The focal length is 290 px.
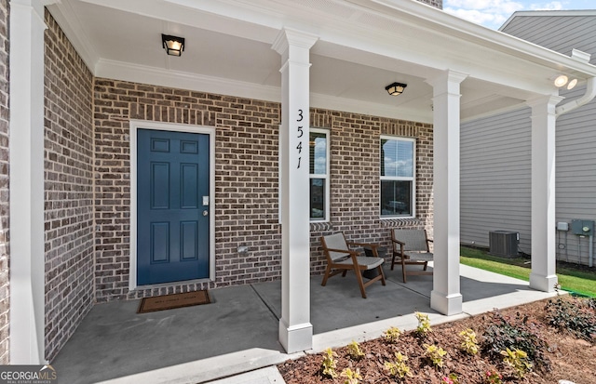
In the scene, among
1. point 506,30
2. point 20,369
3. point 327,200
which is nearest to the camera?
point 20,369

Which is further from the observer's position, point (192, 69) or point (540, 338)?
point (192, 69)

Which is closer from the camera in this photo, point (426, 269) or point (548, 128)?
point (548, 128)

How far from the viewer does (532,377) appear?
7.32 feet

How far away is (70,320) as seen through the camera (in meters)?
2.72

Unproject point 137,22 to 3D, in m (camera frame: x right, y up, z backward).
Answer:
(-1.46, 1.54, -2.63)

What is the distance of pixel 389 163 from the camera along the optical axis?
546 cm

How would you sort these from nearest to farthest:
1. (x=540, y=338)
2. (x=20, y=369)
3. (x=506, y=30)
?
(x=20, y=369), (x=540, y=338), (x=506, y=30)

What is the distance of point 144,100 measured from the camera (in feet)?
11.9

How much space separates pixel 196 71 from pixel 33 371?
10.9 ft

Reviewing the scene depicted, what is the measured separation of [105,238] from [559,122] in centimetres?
865

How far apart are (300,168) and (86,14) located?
2306 mm

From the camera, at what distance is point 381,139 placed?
5375mm

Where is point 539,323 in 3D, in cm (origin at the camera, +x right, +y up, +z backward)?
(256, -139, -306)

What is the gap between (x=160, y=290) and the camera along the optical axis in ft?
12.2

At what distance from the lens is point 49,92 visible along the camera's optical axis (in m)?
2.32

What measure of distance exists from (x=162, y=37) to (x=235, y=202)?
2.15 meters

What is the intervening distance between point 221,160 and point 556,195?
707 cm

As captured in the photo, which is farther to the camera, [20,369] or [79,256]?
[79,256]

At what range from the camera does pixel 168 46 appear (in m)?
2.88

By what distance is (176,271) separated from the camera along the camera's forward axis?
387 centimetres

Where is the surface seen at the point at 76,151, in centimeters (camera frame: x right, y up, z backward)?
(-223, 41, -291)

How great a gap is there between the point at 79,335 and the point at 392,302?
3338mm
